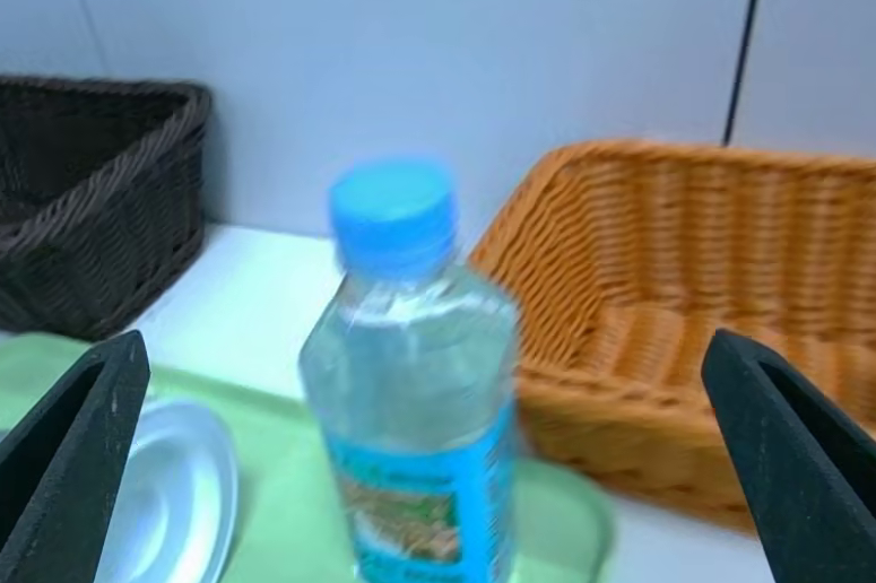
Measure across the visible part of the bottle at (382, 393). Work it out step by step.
Real size ≈ 6.1 cm
Endpoints: (303, 391), (514, 397)
Size in the image = √((514 - 303)² + (397 - 391)²) = 211 px
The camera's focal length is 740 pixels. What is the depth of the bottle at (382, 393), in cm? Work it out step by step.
Depth = focal length × real size / size in the image = 740 × 6.1 / 211 = 21.4 cm
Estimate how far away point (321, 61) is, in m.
0.438
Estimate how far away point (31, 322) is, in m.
0.451
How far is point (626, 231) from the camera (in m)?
0.389
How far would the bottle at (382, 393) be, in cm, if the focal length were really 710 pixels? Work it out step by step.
Depth = focal length × real size / size in the image = 710 × 6.1 / 211 = 20.5 cm
